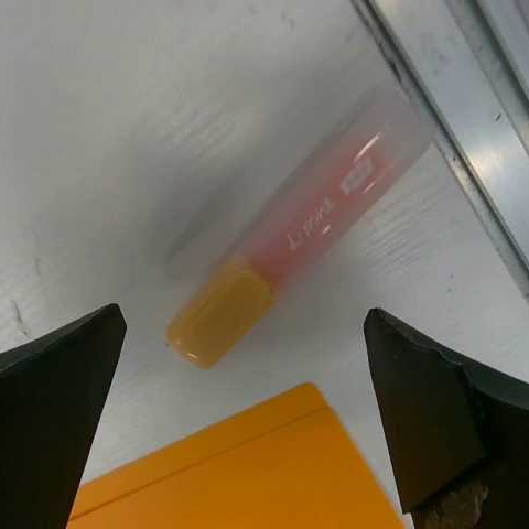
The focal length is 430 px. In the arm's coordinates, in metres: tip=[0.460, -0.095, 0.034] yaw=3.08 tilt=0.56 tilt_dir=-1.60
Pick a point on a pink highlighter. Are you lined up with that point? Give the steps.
Pink highlighter: pixel (343, 179)
Spot straight below the gripper: (244, 309)
Error right in the image ≈ 0.034 m
Error up in the image ≈ 0.046 m
Image right, in the arm's axes = (cos(yaw), sin(yaw)) = (cos(3.08), sin(3.08)) = (-0.998, 0.062)
Image up, in the arm's axes = (-sin(yaw), cos(yaw)) = (-0.062, -0.998)
Move = error right · image right + error up · image up = 0.034 · (-0.998, 0.062) + 0.046 · (-0.062, -0.998) = (-0.037, -0.044) m
Target = tip + move = (0.460, -0.095) + (-0.037, -0.044) = (0.423, -0.139) m
Length of the move = √((-0.037)² + (-0.044)²) = 0.057 m
Lined up (within 0.02 m)? 0.057 ≥ 0.02, so no
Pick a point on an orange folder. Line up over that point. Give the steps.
Orange folder: pixel (279, 465)
Spot straight below the gripper: (244, 309)
Error right in the image ≈ 0.015 m
Error up in the image ≈ -0.082 m
Image right, in the arm's axes = (cos(yaw), sin(yaw)) = (cos(3.08), sin(3.08)) = (-0.998, 0.062)
Image up, in the arm's axes = (-sin(yaw), cos(yaw)) = (-0.062, -0.998)
Move = error right · image right + error up · image up = 0.015 · (-0.998, 0.062) + (-0.082) · (-0.062, -0.998) = (-0.010, 0.083) m
Target = tip + move = (0.460, -0.095) + (-0.010, 0.083) = (0.450, -0.012) m
Length of the move = √((-0.010)² + 0.083²) = 0.084 m
Lined up before moving (within 0.02 m)? 0.084 ≥ 0.02, so no
